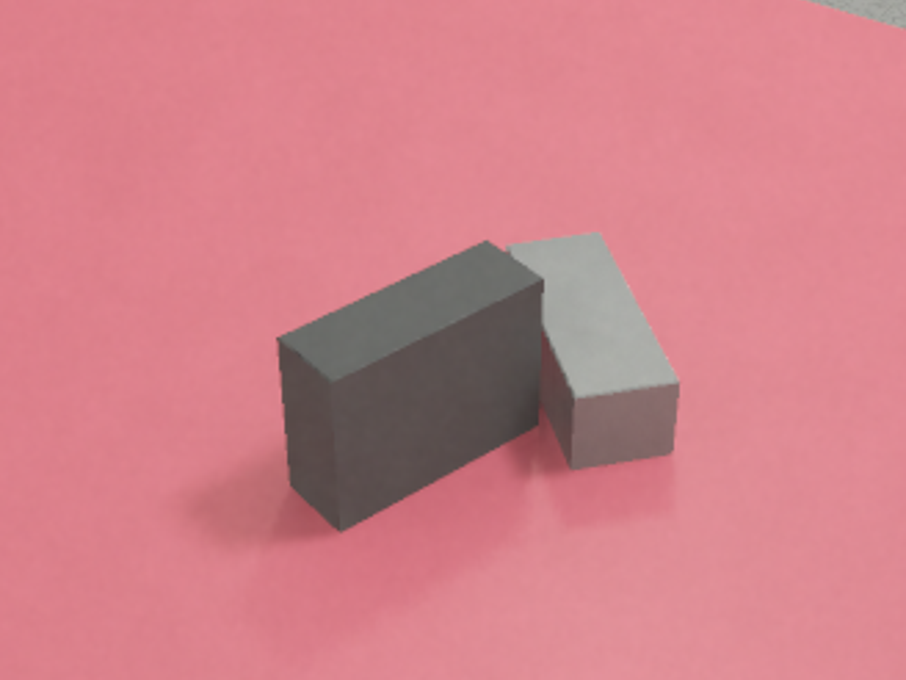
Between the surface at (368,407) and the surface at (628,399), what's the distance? approx. 0.104 m
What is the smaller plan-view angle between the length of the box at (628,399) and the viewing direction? approx. 13°
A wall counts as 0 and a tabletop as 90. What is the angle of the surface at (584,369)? approx. 90°
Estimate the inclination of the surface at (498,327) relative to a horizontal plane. approx. 90°
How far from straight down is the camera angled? approx. 52°
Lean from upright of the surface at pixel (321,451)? approx. 0°
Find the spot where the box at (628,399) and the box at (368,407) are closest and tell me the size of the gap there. approx. 0.005 m
